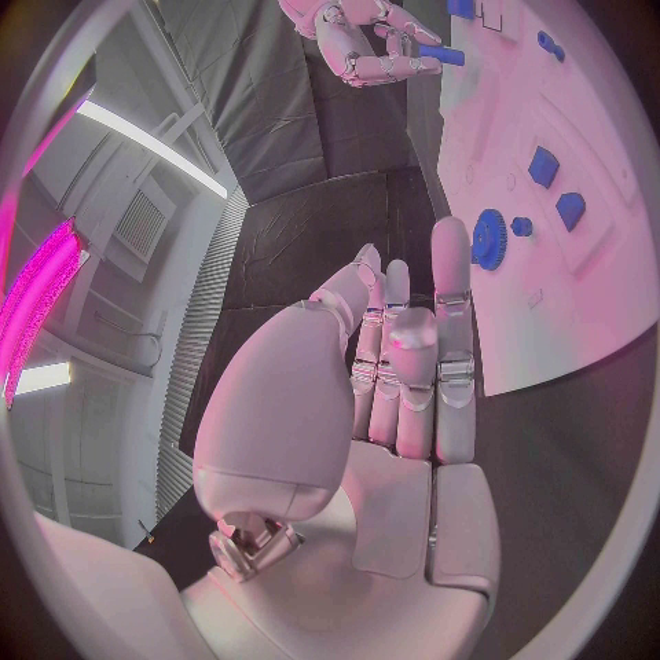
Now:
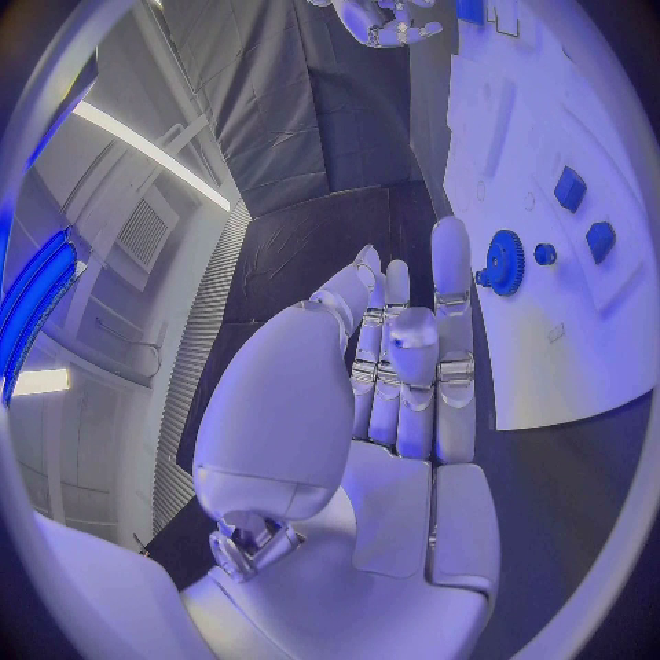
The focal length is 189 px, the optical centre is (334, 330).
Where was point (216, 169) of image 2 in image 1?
[212, 157]
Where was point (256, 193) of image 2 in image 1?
[253, 179]
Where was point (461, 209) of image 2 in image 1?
[452, 193]
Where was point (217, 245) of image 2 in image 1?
[215, 233]
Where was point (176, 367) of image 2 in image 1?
[177, 355]
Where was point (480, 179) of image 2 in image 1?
[469, 163]
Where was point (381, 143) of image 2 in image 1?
[379, 129]
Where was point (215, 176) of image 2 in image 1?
[211, 164]
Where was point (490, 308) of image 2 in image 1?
[477, 283]
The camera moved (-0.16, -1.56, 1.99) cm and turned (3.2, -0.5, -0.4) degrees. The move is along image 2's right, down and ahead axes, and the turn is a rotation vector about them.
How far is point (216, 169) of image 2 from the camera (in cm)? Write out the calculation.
In image 1: (212, 157)
Lens distortion: too large to triangulate
Depth ~ 210.3 cm
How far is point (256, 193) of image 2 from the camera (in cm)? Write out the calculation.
In image 1: (253, 179)
Lens distortion: too large to triangulate
Depth ~ 126.5 cm
